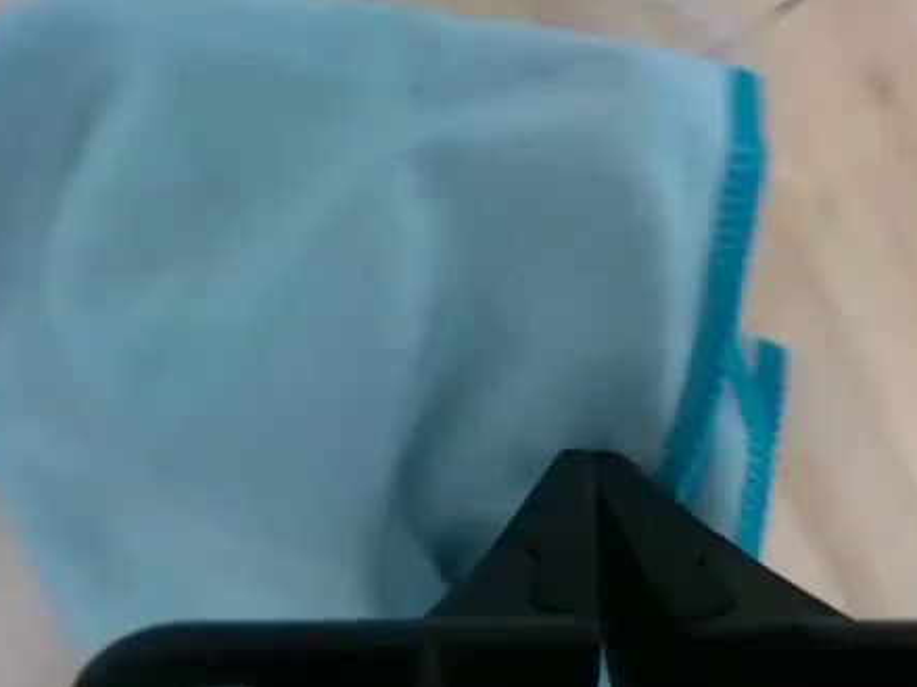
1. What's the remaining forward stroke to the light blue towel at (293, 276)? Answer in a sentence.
Projected onto the approach axis, the distance from the fingertips to the light blue towel at (293, 276) comes to 0.029 m.
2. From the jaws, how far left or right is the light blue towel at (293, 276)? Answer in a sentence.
The left/right gap between the gripper fingers and the light blue towel at (293, 276) measures 0.056 m to the left.
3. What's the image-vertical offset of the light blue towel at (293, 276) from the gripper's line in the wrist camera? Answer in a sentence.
Relative to where the jaws point in the wrist view, the light blue towel at (293, 276) is 0.026 m up.
